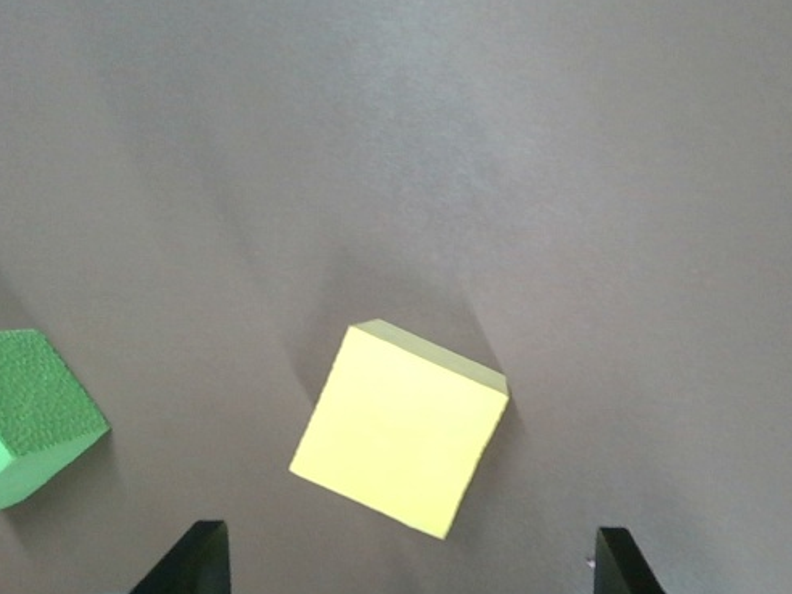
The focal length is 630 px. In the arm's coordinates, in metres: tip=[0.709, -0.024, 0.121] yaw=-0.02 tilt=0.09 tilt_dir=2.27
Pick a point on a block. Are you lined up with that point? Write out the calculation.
Block: at (406, 416)
Going straight down, the gripper lands at: (435, 487)
Error right in the picture ≈ -0.011 m
Error up in the picture ≈ 0.027 m
Picture right, in the arm's axes = (cos(yaw), sin(yaw)) = (cos(-0.02), sin(-0.02)) = (1.000, -0.020)
Picture up, in the arm's axes = (-sin(yaw), cos(yaw)) = (0.020, 1.000)
Move = error right × picture right + error up × picture up = -0.011 × (1.000, -0.020) + 0.027 × (0.020, 1.000) = (-0.010, 0.027) m
Goal = tip + move = (0.709, -0.024) + (-0.010, 0.027) = (0.699, 0.003) m
Distance to move = √((-0.010)² + 0.027²) = 0.029 m
Lined up (within 0.02 m)? 0.029 ≥ 0.02, so no
